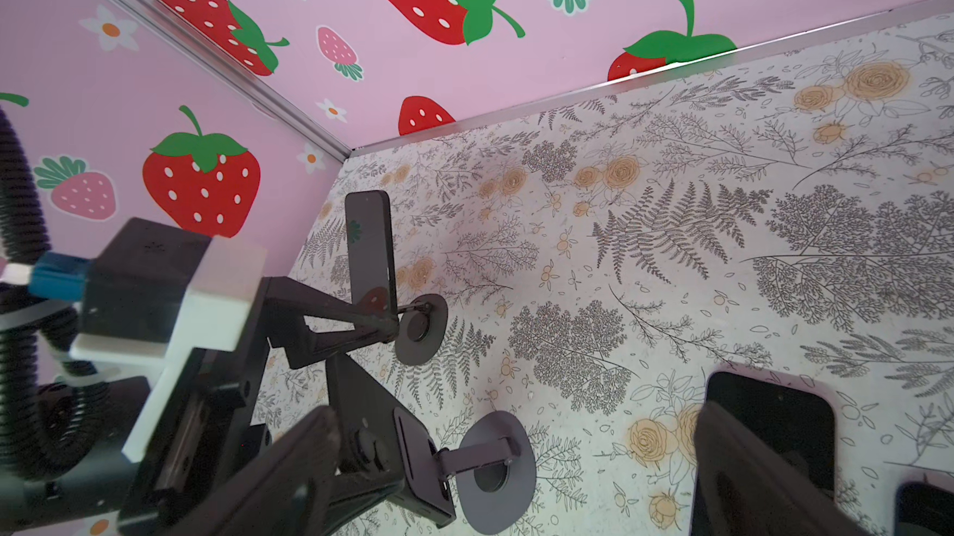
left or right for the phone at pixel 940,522 right
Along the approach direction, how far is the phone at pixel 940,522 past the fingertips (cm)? 4.2
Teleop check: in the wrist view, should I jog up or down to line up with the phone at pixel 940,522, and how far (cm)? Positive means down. 12.4
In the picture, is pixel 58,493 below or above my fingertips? below
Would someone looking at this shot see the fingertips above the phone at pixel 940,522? yes
